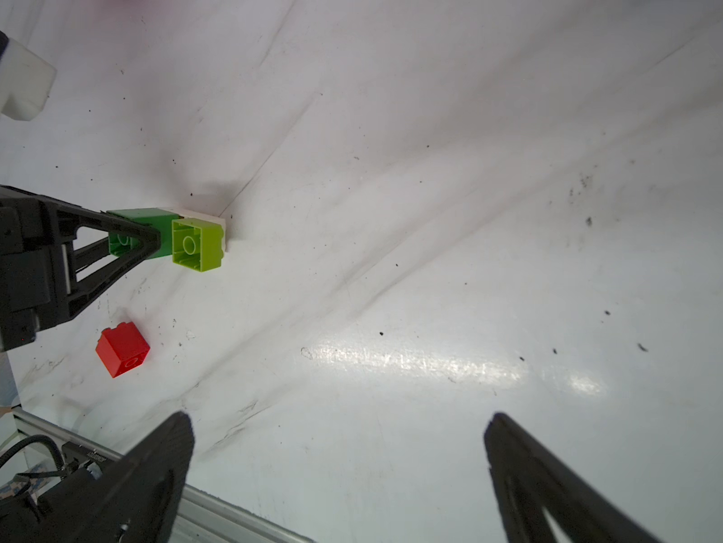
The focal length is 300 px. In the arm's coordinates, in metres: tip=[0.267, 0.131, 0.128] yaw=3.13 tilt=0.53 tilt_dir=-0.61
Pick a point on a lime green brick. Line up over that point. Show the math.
Lime green brick: at (198, 253)
Spot straight below the gripper: (417, 313)
Offset right in the picture ≈ -0.155 m
Offset up in the picture ≈ 0.031 m
Picture right, in the arm's axes = (cos(yaw), sin(yaw)) = (cos(3.13), sin(3.13)) = (-1.000, 0.012)
Picture up, in the arm's axes = (-sin(yaw), cos(yaw)) = (-0.012, -1.000)
Move = offset right · picture right + offset up · picture up = -0.155 · (-1.000, 0.012) + 0.031 · (-0.012, -1.000) = (0.155, -0.033) m
Goal = tip + move = (0.267, 0.131) + (0.155, -0.033) = (0.422, 0.098) m
Distance to move = √(0.155² + (-0.033)²) = 0.158 m
Already lined up (within 0.02 m)? 0.158 ≥ 0.02, so no
